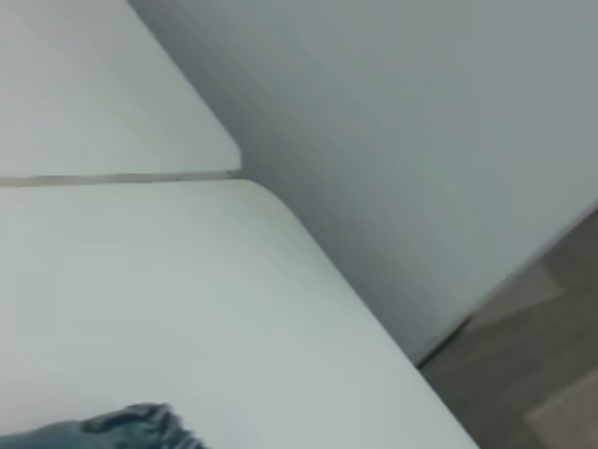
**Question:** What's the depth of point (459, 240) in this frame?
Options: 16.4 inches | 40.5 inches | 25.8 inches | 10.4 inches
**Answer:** 25.8 inches

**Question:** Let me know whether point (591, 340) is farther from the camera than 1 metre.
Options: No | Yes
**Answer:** Yes

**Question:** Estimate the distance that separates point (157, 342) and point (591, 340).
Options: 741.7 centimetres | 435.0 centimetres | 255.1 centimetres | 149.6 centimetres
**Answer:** 255.1 centimetres

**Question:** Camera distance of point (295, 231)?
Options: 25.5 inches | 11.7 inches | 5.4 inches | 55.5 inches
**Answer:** 25.5 inches

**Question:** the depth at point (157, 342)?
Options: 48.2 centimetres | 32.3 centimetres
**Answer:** 48.2 centimetres

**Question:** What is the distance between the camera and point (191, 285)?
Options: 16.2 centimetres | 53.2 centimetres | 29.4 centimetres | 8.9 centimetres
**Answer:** 53.2 centimetres

